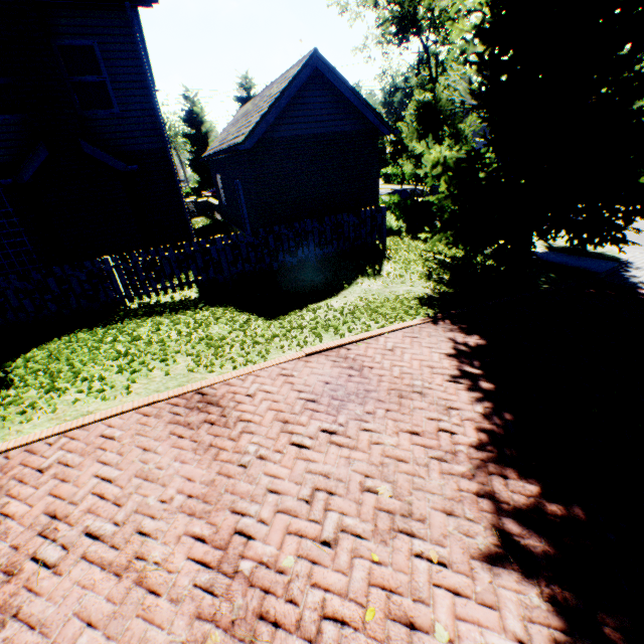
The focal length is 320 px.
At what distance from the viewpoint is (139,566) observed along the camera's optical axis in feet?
9.53

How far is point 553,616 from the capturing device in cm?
244

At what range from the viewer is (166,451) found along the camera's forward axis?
13.4 feet

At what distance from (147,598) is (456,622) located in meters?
2.48

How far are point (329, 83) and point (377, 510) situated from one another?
42.0 feet

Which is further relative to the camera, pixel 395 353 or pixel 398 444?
pixel 395 353

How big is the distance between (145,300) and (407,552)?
843cm

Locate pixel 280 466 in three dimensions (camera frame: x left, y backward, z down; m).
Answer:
(0.49, -3.77, 1.69)

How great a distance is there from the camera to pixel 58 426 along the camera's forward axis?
4.58 m

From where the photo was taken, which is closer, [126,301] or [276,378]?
[276,378]

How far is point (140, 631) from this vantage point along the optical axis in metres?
2.49

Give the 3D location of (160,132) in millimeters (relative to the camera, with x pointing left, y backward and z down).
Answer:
(4839, -9648, -5684)

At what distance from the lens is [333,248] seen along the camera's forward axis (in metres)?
10.3

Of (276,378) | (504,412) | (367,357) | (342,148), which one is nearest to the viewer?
(504,412)

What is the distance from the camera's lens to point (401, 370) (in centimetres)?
546

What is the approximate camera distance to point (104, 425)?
4605mm

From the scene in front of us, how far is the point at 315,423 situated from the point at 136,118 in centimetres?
1023

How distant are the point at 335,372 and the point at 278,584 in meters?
3.13

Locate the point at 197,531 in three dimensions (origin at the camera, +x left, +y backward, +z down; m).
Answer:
(1.22, -3.15, 2.05)

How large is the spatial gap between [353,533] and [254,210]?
37.6 ft

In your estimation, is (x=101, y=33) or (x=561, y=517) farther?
(x=101, y=33)

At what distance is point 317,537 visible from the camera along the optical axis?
3.02 metres

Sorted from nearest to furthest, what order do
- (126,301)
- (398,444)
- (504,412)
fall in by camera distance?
(398,444), (504,412), (126,301)
